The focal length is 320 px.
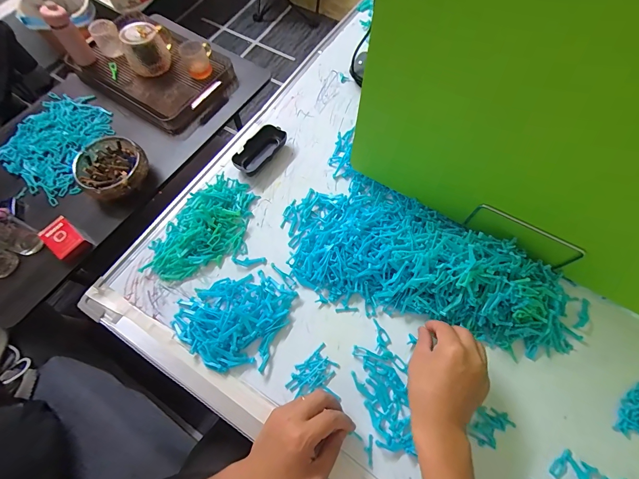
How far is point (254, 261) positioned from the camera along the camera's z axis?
50.8 centimetres

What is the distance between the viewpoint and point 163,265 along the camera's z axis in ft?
1.608

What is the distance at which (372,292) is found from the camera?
479 millimetres

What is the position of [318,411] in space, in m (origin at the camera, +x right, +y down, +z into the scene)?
(-0.001, 0.204, 0.377)

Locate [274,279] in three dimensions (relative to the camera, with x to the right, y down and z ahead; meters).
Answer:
(-0.069, 0.062, 0.494)

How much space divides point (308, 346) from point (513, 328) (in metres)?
0.288

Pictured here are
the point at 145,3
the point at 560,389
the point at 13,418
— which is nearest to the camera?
the point at 560,389

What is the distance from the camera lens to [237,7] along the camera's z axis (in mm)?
1525

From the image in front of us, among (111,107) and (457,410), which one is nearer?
(457,410)

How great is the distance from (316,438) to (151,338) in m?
0.268

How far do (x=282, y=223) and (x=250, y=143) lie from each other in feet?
0.559

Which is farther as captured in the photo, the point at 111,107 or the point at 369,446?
the point at 111,107

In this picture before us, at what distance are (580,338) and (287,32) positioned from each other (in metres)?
1.631

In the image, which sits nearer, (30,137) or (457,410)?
(457,410)

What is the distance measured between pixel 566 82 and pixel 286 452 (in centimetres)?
67.2

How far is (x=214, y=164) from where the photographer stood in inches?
23.09

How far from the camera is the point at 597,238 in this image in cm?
49.7

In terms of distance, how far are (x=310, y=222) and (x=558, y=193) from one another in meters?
0.420

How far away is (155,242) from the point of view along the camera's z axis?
51.5 cm

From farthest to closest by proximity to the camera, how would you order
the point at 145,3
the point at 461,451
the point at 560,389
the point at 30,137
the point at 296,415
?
the point at 145,3 → the point at 30,137 → the point at 560,389 → the point at 296,415 → the point at 461,451

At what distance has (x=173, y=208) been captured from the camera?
1.771ft

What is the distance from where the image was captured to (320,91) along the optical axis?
65.9 centimetres

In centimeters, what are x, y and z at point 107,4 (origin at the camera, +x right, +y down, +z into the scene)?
(-76.1, -84.4, 113.8)
